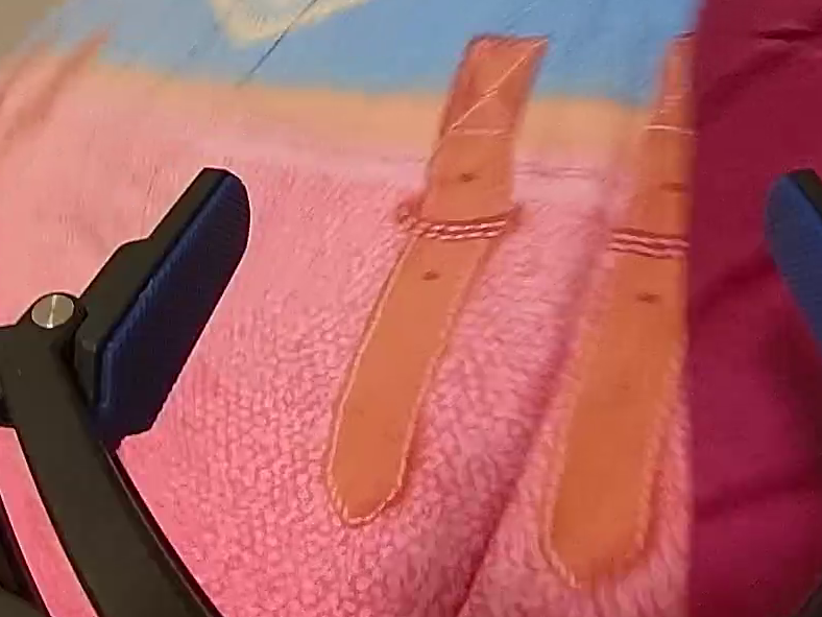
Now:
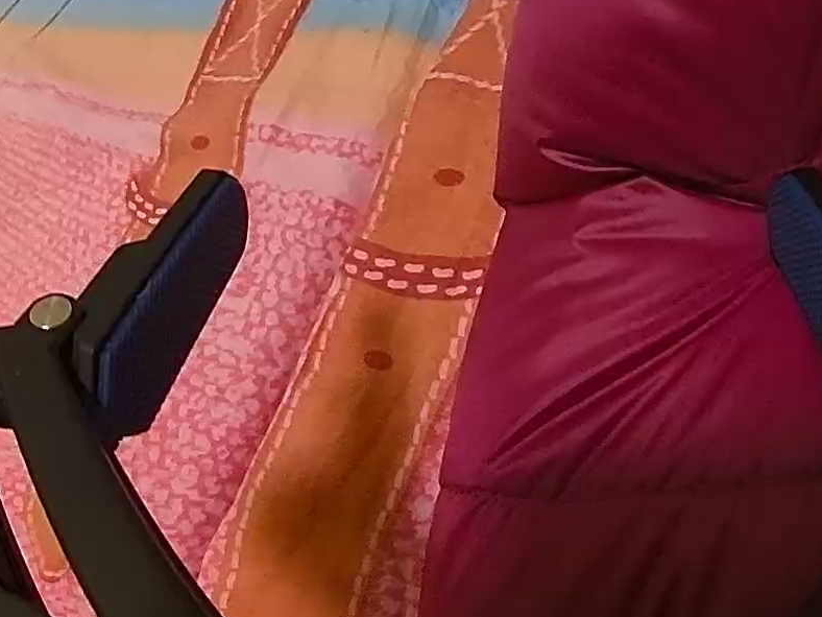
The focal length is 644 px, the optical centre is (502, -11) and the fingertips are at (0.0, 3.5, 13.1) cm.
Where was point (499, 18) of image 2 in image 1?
[687, 89]
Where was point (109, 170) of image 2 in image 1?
[372, 200]
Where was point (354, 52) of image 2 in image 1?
[584, 113]
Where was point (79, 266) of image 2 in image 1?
[359, 275]
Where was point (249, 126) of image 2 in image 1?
[514, 165]
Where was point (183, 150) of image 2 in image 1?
[450, 183]
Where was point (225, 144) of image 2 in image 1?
[494, 177]
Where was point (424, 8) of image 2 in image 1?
[632, 83]
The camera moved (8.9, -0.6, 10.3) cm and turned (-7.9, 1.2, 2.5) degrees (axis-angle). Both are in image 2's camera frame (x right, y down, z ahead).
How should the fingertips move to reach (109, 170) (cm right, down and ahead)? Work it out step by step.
In image 1: (372, 200)
Lens distortion: too large to triangulate
Depth by eye ≈ 21.3 cm
Right of the camera ≈ -15.6 cm
Down from the camera ≈ 7.2 cm
Offset = (right, down, depth) − fingertips = (-15.6, 7.2, 21.3) − (0.0, 3.5, 13.1) = (-15.6, 3.7, 8.2) cm
Would the fingertips close on that exact spot? no
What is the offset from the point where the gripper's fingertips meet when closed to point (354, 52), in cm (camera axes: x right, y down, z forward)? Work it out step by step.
In image 1: (584, 113)
Lens distortion: small
Without the rotation = (584, 113) rotated by (7.9, -1.2, -2.5) degrees = (572, 19)
Parallax in x = 572 − 354 = 218 px
Pixels from centre = 572 − 502 = 70 px
Depth = (focal length × move right − pixels from centre × move ahead) ÷ parallax = (644 × 8.9 − 70 × 10.3) ÷ 218 = (5731.6 − 721) ÷ 218 = 5010.6 ÷ 218 = 23.0 cm
Right of the camera = (x − centre x) × depth ÷ focal length = (354 − 502) × 23.0 ÷ 644 = -5.3 cm
Down from the camera = (y − centre y) × depth ÷ focal length = (52 − (-11)) × 23.0 ÷ 644 = 2.2 cm
Offset = (right, down, depth) − fingertips = (-5.3, 2.2, 23.0) − (0.0, 3.5, 13.1) = (-5.3, -1.3, 9.9) cm
Would the fingertips close on that exact spot? no
